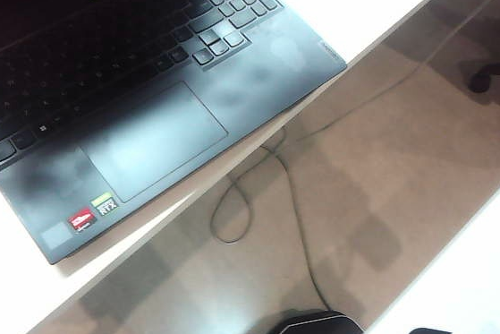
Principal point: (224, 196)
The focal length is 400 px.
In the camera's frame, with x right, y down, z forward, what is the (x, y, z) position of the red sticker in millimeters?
-120, 20, 346
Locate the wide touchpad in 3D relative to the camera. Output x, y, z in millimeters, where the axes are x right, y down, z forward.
-73, -51, 381
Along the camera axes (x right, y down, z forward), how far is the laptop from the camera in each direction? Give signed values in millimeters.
-129, -100, 392
